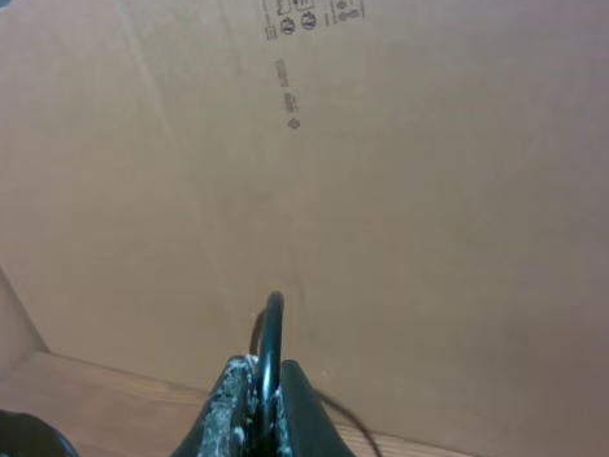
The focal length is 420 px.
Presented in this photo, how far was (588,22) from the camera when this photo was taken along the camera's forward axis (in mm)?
338

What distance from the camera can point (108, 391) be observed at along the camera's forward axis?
91.2cm

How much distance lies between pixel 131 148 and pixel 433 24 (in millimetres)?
436

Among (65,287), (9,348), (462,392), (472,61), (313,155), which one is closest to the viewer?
(472,61)

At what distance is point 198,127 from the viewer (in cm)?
53.8

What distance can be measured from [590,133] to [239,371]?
410mm

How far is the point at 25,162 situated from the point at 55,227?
0.439ft

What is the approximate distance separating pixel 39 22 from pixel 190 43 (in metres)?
0.254

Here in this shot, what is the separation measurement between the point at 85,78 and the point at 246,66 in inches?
10.48

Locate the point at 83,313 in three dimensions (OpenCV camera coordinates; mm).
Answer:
(-491, 189, 903)

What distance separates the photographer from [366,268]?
1.793 ft

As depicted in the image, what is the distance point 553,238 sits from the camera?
43.6 cm

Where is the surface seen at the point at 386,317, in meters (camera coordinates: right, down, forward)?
(0.109, 0.119, 0.575)

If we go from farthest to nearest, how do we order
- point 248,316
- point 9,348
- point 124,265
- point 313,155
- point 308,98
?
1. point 9,348
2. point 124,265
3. point 248,316
4. point 313,155
5. point 308,98

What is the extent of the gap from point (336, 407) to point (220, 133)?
19.11 inches

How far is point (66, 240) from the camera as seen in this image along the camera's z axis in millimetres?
792

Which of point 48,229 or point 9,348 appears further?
point 9,348

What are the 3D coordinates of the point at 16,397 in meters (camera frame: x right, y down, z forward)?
(-0.692, 0.407, 0.959)

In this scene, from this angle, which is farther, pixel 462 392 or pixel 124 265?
pixel 124 265

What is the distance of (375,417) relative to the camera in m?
0.684

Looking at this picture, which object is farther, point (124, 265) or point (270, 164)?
point (124, 265)

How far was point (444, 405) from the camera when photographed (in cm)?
61.3

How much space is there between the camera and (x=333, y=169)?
19.44 inches
